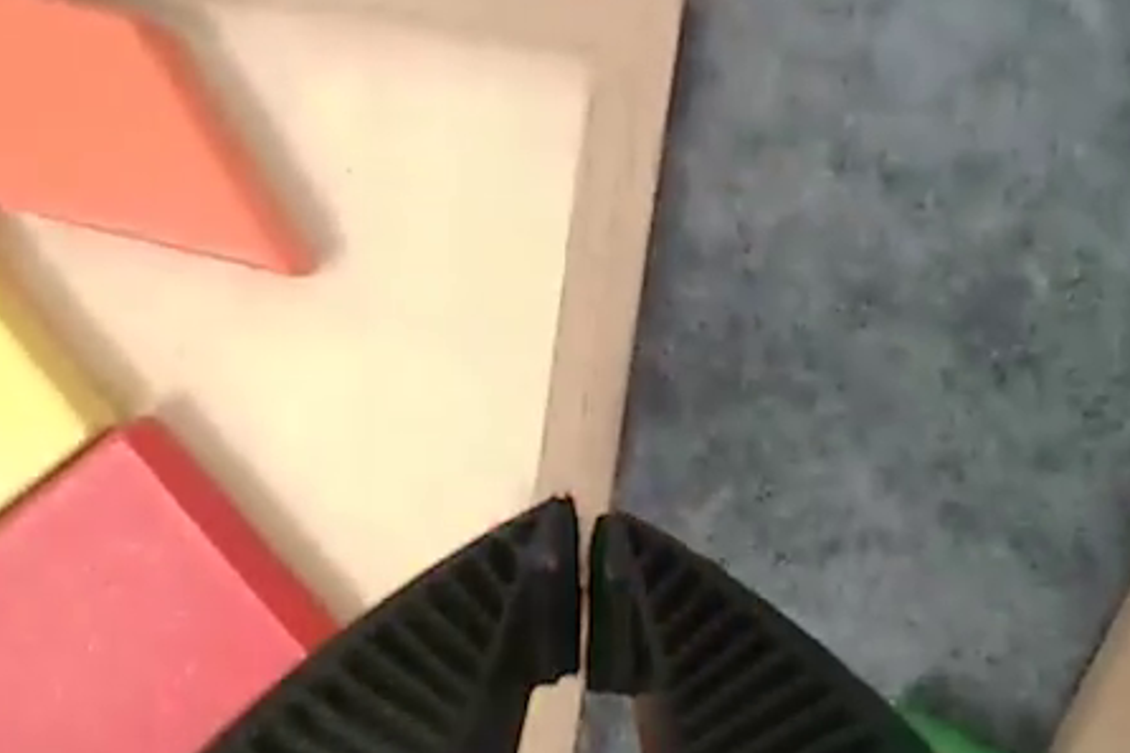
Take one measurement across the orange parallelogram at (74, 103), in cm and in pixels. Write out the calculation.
True size ≈ 2.5 cm
Opposite edges: (49, 215), (97, 3)
Apparent size = √((97 − 49)² + (215 − 3)²) = 217 px
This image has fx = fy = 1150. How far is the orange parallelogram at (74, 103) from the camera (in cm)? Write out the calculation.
Distance = focal length × true size ÷ apparent size = 1150 × 2.5 ÷ 217 = 13.2 cm
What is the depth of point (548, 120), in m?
0.143
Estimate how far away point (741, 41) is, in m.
0.144
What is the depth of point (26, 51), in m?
0.134
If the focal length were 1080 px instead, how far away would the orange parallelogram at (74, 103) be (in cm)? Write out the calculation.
Distance = focal length × true size ÷ apparent size = 1080 × 2.5 ÷ 217 = 12.4 cm
